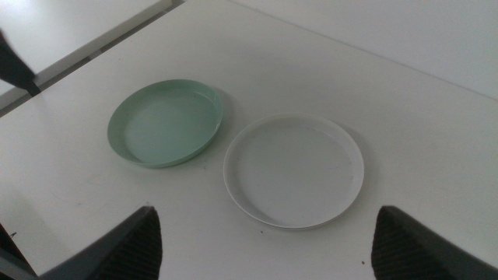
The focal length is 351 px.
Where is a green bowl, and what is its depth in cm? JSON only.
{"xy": [166, 123], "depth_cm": 58.4}
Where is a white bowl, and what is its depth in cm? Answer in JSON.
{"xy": [294, 169], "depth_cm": 49.2}
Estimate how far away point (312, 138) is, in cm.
52.6
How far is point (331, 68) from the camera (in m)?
0.642
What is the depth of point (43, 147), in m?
0.580
